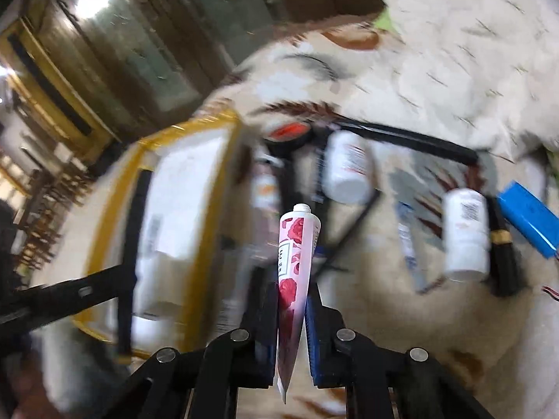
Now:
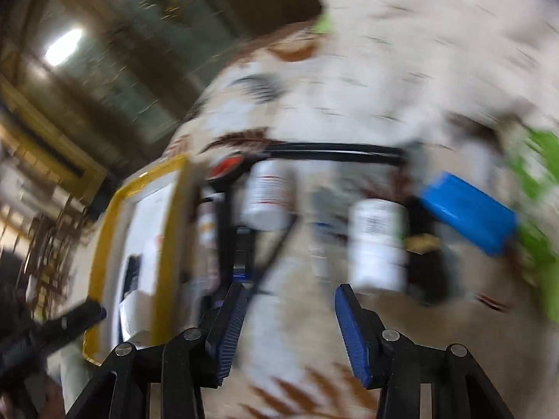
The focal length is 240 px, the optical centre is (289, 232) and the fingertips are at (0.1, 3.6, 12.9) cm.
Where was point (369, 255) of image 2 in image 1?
[467, 241]
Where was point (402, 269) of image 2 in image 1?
[489, 258]
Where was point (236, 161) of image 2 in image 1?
[303, 128]
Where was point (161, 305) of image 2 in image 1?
[199, 273]
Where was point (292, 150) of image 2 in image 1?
[369, 129]
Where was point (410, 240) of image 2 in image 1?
[492, 233]
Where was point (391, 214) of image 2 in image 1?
[483, 205]
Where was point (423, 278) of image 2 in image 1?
[499, 272]
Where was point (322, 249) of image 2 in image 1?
[408, 230]
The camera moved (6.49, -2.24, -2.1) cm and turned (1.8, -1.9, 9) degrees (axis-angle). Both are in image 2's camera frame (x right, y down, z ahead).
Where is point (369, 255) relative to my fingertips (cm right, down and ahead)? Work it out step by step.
Same point in image 1: (467, 241)
Lens distortion: too large to triangulate
Depth by eye ≈ 13.2 cm
Right of the camera ≈ 4.6 cm
Down from the camera ≈ 1.3 cm
Offset = (right, down, depth) - fingertips = (4.6, 1.3, 13.2) - (0.1, 3.6, 12.9) = (4.5, -2.3, 0.3) cm
Would the fingertips close on that exact spot? no
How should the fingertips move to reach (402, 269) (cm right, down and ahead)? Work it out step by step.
Same point in image 1: (489, 258)
Lens distortion: too large to triangulate
Depth by eye ≈ 12.7 cm
Right of the camera ≈ 6.5 cm
Down from the camera ≈ 2.1 cm
Offset = (right, down, depth) - fingertips = (6.5, 2.1, 12.7) - (0.1, 3.6, 12.9) = (6.4, -1.5, -0.2) cm
Would the fingertips close on that exact spot? no
